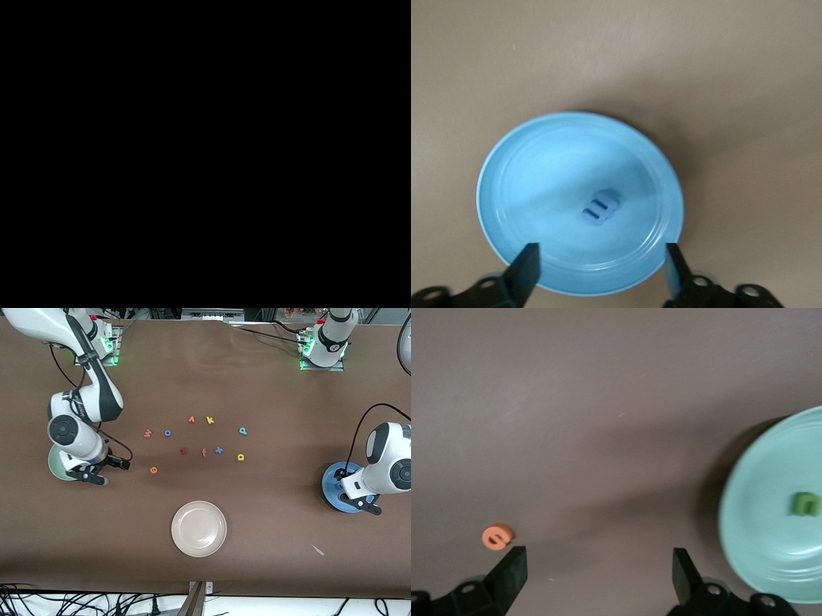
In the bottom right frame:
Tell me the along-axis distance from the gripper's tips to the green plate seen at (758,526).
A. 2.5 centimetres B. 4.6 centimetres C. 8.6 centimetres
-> C
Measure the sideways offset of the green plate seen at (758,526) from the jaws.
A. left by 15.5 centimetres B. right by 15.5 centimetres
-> B
